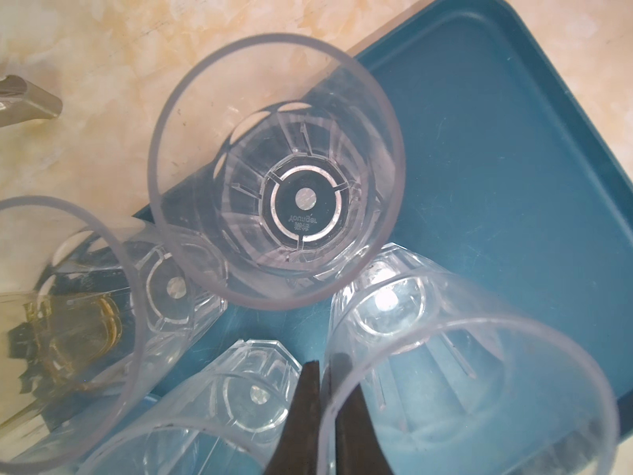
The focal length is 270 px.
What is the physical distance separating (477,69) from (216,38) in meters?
0.177

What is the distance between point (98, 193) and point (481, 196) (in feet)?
0.848

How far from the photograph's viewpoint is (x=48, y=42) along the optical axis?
188mm

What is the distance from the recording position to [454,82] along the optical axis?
166mm

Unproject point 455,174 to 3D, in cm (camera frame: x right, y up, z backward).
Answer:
(9.0, 3.8, -16.7)

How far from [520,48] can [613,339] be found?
0.596 feet

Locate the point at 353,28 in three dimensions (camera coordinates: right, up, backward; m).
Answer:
(0.026, 0.133, -0.174)

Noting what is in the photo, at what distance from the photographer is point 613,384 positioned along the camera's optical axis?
6.48 inches

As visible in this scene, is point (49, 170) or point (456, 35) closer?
point (456, 35)

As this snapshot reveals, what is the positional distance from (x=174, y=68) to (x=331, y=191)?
136 millimetres

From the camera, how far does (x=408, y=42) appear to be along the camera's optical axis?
0.550 feet

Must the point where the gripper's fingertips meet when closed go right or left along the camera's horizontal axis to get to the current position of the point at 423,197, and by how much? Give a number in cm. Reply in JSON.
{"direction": "right", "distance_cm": 6.7}

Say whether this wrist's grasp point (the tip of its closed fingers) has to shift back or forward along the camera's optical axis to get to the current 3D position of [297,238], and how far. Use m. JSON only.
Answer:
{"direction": "forward", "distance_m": 0.076}

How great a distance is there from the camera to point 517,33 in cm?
15.7

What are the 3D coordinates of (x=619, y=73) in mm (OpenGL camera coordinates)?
(199, 100, -163)

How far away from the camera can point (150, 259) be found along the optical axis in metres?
0.104

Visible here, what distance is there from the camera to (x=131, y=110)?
18.5 cm

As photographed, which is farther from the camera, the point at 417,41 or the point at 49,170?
the point at 49,170

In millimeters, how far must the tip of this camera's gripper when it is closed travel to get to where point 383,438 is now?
105

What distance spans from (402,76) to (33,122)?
0.257 m

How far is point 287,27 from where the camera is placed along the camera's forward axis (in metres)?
0.177

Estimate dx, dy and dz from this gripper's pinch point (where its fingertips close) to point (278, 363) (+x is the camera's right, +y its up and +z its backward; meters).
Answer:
(-0.026, -0.027, -0.075)

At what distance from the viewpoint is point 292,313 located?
0.574 ft

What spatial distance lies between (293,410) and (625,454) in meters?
0.242
